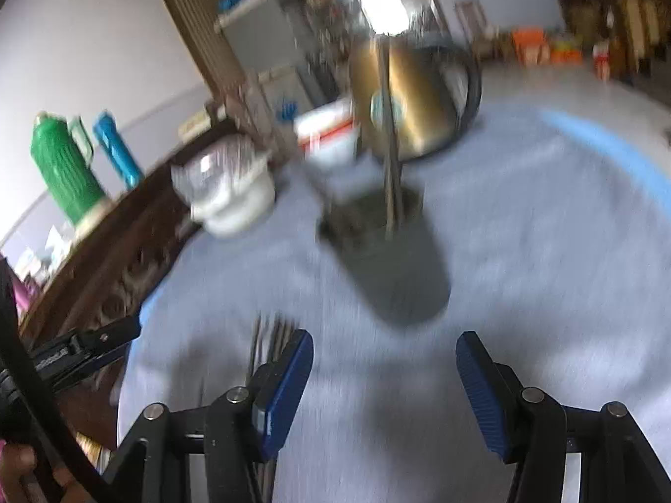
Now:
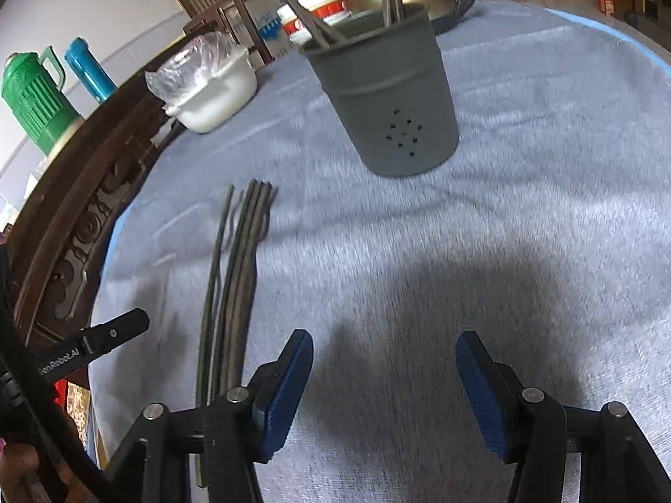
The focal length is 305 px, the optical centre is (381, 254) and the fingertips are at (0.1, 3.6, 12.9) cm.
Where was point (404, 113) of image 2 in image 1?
[402, 283]
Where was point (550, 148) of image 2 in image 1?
[526, 298]
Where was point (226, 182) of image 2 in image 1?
[251, 300]
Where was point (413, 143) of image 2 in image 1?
[410, 307]
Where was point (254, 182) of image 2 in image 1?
[279, 314]
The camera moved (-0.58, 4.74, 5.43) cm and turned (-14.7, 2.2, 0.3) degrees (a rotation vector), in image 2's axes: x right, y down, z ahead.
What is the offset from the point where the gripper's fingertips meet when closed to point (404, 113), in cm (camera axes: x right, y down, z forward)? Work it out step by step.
In image 1: (402, 283)
Lens distortion: too large to triangulate
Depth by eye ≈ 15.3 cm
Right of the camera ≈ 1.2 cm
Down from the camera ≈ -7.7 cm
From the fingertips = (right, down, depth) - fingertips = (1.2, -7.7, 15.3) - (0.1, 3.6, 12.9) = (1.1, -11.3, 2.4) cm
Is that point where the fingertips would close? no
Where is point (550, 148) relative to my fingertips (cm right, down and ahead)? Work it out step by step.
In image 1: (526, 298)
Lens distortion: too large to triangulate
Depth by eye ≈ 16.6 cm
Right of the camera ≈ 10.8 cm
Down from the camera ≈ -6.8 cm
From the fingertips = (right, down, depth) - fingertips = (10.8, -6.8, 16.6) - (0.1, 3.6, 12.9) = (10.7, -10.4, 3.7) cm
Is that point where the fingertips would close? no
